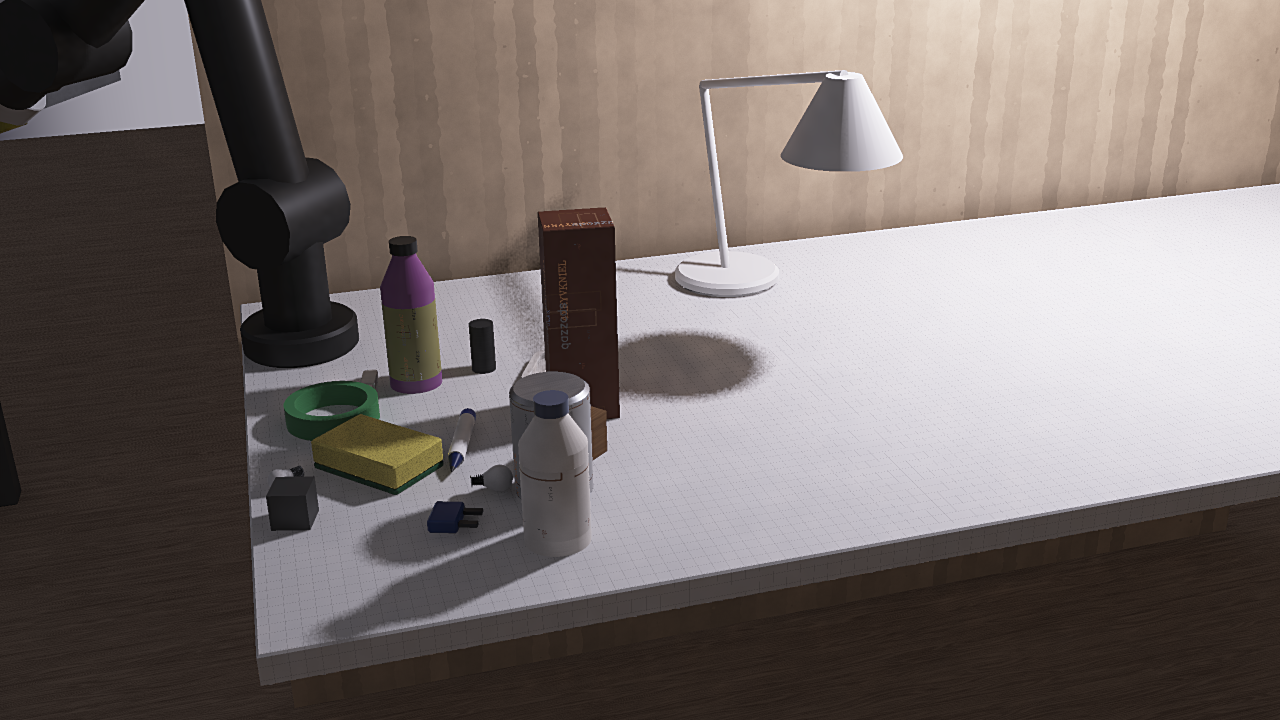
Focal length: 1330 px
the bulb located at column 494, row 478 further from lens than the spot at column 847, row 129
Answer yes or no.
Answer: No
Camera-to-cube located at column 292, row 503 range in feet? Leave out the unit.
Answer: 3.9
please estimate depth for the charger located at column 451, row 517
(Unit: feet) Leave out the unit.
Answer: 3.9
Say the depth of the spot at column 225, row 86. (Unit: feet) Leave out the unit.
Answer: 4.7
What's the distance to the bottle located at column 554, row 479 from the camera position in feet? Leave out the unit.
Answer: 3.7
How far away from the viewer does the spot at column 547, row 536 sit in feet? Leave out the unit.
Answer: 3.8
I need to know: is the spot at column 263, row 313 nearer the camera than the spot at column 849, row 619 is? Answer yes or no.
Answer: Yes
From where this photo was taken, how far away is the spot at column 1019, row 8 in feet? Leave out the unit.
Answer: 6.3
